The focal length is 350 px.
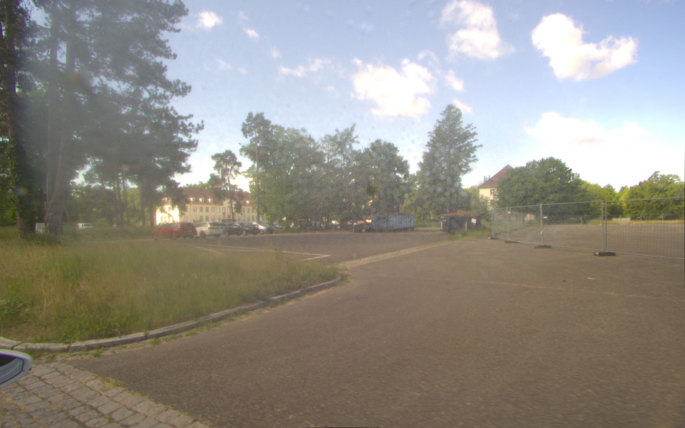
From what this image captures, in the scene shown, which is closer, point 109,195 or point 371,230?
point 371,230

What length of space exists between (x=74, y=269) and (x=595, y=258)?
15.9 meters

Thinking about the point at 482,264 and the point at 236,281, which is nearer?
the point at 236,281

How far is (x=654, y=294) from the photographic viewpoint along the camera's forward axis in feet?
22.5

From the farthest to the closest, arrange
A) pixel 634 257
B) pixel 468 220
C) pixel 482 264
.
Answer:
pixel 468 220
pixel 634 257
pixel 482 264

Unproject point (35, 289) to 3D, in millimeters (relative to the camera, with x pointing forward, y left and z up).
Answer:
(6149, 5400, -1165)

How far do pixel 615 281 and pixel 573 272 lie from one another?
1343 millimetres

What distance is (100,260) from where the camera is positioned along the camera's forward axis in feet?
27.4

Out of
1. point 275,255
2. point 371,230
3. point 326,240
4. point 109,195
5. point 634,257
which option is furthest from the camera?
point 109,195

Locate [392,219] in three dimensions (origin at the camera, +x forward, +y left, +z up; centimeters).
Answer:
(3440, -493, 13)

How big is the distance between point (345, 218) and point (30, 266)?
91.5ft

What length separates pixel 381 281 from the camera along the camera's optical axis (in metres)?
8.64

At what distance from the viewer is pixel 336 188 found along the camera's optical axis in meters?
33.3

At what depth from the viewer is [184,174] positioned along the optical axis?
2449 centimetres

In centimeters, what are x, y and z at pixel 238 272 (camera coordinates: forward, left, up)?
(800, 240, -114)

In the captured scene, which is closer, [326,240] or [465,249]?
[465,249]

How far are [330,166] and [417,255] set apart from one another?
24.0m

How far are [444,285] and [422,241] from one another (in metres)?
14.9

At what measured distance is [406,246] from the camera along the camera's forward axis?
1924 cm

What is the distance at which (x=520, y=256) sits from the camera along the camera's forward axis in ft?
44.0

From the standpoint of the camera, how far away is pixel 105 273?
7593 mm

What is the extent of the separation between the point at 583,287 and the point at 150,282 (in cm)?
884

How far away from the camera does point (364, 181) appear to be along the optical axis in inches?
1328
